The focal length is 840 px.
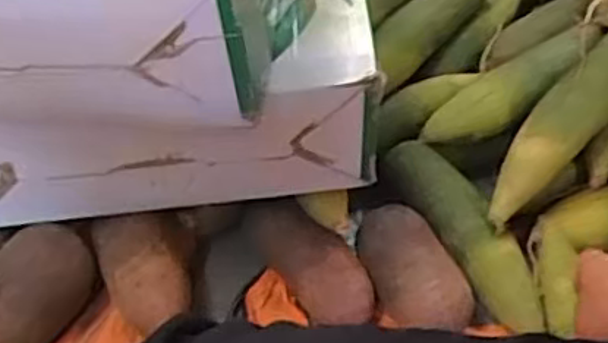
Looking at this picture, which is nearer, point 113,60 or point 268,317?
point 113,60

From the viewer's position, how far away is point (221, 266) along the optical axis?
30.15 inches

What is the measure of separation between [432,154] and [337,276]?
15.6 cm

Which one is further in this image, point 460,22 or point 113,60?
point 460,22

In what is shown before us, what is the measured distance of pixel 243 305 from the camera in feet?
2.425

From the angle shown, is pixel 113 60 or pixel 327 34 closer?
pixel 113 60

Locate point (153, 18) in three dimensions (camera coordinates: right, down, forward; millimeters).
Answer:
(-87, -88, 482)

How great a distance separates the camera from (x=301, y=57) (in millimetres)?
622

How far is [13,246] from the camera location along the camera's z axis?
698 millimetres

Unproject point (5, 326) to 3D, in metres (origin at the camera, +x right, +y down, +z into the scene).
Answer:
(-0.237, 0.122, 0.666)

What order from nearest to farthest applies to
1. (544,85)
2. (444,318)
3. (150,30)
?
(150,30) < (444,318) < (544,85)

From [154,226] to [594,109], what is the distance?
1.319 ft

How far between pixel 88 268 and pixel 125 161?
0.115 meters

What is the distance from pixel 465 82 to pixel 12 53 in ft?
1.481

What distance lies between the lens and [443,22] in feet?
2.836

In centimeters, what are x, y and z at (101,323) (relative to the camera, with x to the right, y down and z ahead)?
(-17.4, 13.1, 72.4)

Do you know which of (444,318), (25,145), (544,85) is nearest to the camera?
(25,145)

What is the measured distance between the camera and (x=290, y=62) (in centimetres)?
62.0

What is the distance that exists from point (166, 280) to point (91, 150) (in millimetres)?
133

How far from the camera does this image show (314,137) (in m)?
0.649

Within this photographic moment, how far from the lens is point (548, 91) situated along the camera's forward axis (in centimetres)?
76.8

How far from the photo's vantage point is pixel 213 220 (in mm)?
760

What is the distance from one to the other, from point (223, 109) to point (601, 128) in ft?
1.237
